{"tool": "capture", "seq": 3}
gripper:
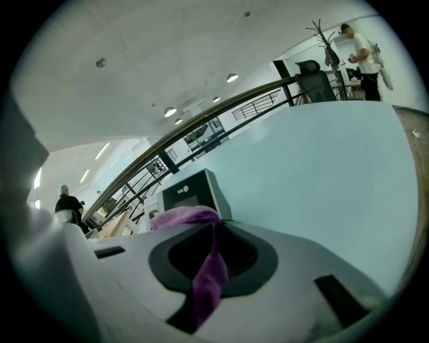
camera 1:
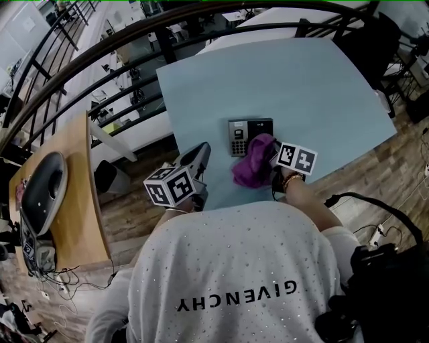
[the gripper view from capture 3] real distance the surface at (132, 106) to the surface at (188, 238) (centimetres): 459.9
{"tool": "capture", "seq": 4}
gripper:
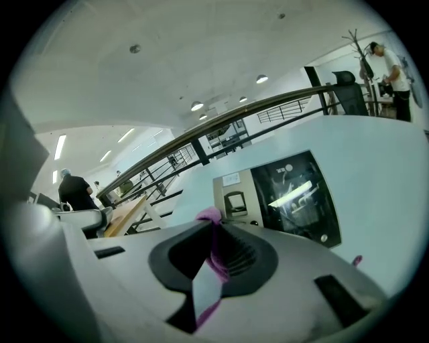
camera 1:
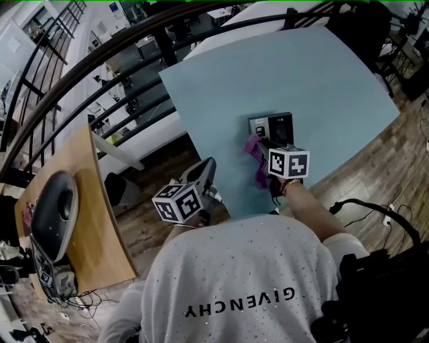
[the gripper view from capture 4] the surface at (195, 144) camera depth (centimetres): 75.4
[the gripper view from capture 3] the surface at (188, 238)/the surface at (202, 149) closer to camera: surface at (188, 238)
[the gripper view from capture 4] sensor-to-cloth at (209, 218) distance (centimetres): 10.6
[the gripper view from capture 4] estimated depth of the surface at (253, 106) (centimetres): 65.3
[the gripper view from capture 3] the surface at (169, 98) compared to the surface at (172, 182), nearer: surface at (172, 182)
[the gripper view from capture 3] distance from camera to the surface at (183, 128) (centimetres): 70.1
